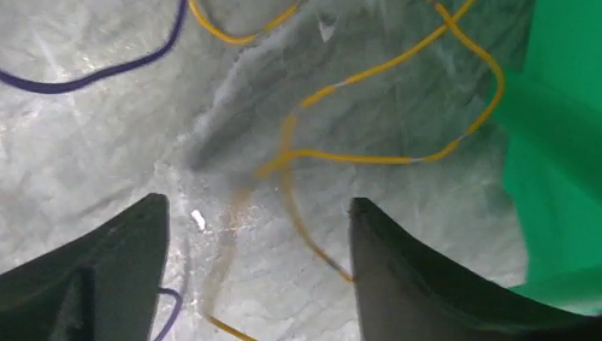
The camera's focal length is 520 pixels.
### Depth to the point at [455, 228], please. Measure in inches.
6.9 in

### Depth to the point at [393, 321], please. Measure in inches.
3.7 in

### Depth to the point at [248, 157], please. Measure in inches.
6.4 in

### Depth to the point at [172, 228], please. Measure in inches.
6.7 in

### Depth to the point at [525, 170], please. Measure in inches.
5.9 in

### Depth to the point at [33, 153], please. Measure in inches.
6.2 in

